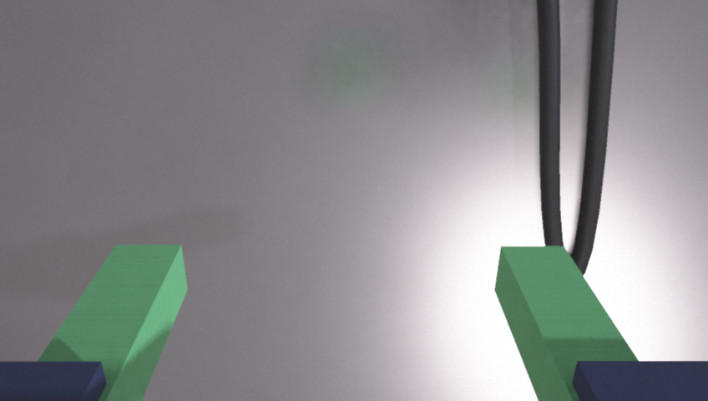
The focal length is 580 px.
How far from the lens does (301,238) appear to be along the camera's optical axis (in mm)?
198

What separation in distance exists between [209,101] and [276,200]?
0.039 m

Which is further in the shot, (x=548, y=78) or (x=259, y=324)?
(x=259, y=324)

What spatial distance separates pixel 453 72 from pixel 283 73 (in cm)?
5.0

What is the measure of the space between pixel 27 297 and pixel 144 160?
0.091m

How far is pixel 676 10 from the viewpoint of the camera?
14.6 cm

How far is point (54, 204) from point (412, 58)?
142mm

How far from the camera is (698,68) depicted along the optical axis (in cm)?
15.1

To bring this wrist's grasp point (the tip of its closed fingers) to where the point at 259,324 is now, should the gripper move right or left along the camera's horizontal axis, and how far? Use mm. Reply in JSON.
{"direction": "left", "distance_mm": 33}

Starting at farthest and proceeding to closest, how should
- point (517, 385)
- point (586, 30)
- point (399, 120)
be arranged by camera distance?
point (517, 385), point (399, 120), point (586, 30)

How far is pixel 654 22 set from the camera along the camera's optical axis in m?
0.148

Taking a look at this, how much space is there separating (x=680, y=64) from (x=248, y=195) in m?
0.133

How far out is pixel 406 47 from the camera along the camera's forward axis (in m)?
0.163

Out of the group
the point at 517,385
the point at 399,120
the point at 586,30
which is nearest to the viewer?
the point at 586,30

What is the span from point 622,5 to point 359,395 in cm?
16.1

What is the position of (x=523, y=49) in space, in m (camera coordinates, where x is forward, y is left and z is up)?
(0.157, -0.046, 0.041)

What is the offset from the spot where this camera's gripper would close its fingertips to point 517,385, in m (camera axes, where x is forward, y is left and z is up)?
(0.087, -0.061, -0.053)

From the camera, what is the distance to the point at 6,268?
0.232 metres

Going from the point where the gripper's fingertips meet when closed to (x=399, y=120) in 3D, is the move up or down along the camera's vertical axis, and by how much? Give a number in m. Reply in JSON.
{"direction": "up", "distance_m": 0.037}

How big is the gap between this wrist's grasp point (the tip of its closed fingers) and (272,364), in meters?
0.122

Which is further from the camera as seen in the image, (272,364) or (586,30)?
(272,364)

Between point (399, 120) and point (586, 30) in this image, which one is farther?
point (399, 120)

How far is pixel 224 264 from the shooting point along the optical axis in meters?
0.209

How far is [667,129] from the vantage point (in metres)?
0.159

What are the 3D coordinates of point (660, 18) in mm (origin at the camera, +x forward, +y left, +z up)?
(147, -78, 46)

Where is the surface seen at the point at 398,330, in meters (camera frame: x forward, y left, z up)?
(0.206, -0.016, -0.046)

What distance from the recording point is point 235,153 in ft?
0.619
